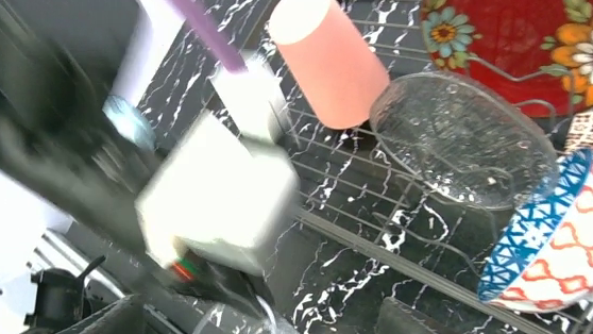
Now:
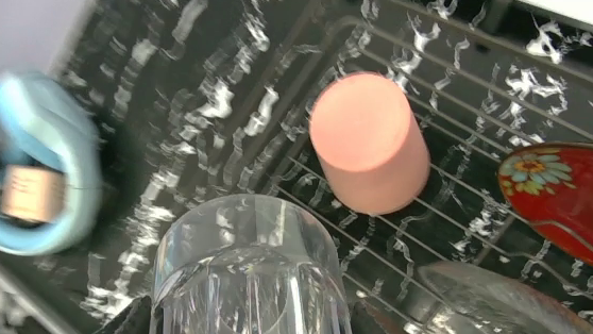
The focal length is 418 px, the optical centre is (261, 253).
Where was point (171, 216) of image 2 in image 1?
hidden
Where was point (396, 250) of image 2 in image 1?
[378, 159]
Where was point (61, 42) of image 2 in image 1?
[138, 91]
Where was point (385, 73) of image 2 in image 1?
hidden
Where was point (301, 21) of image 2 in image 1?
hidden
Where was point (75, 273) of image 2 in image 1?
hidden
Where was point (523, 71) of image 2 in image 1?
hidden
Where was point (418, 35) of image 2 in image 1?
[380, 10]
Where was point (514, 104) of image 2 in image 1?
hidden
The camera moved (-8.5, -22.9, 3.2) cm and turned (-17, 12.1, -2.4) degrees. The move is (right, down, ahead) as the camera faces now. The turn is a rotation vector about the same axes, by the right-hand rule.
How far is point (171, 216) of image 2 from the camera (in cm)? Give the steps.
Match in image 1: hidden, so can't triangulate
Estimated depth ~ 47.0 cm
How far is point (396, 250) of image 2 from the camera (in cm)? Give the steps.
Match in image 1: (378, 159)
Lens distortion: small
With the camera's turn undone = (378, 159) rotated by (17, -12.1, 2.4) degrees = (301, 25)
Parallax in y = 25 - 250 = -225 px
Pixels from centre = 25 - 253 = -228 px
Depth = (focal length * move down - pixels from centre * move ahead) / parallax = (418 * (-22.9) - (-228) * 3.2) / (-225) = (-9572.2 - (-729.6)) / (-225) = -8842.6 / (-225) = 39.3 cm
